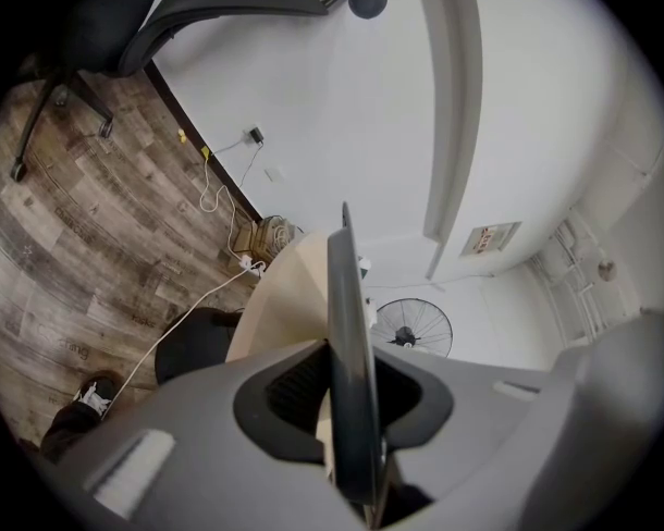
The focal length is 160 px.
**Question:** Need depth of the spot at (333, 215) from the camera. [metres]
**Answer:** It's about 1.16 m away.

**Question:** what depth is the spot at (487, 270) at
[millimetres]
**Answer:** Somewhere near 1526 mm.

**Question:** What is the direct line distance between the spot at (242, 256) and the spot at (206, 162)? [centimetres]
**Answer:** Somewhere around 63 cm.

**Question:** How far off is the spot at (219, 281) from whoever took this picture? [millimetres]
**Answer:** Around 836 mm.

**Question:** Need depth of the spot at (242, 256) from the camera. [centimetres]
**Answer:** About 93 cm from the camera.

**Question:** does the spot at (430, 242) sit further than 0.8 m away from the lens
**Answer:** yes

